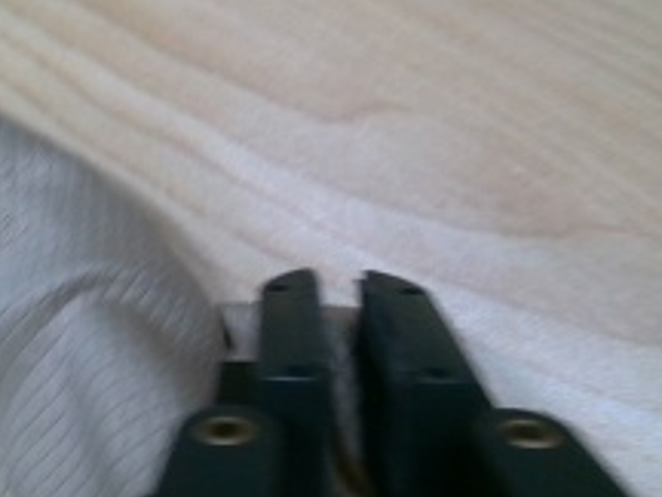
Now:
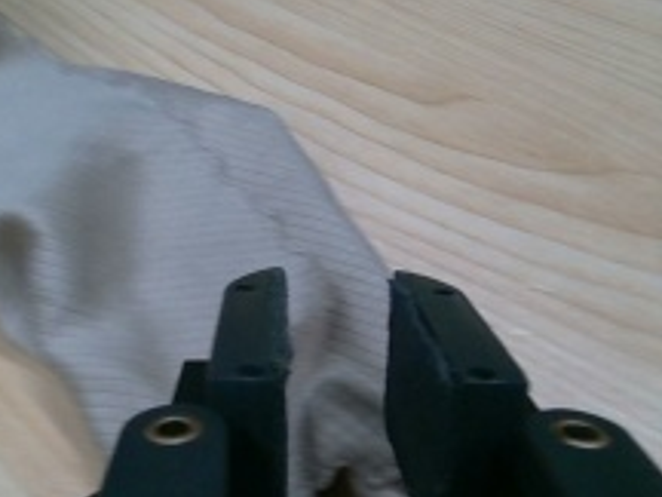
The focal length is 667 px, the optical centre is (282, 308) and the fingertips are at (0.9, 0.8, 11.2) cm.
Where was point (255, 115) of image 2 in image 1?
[75, 161]
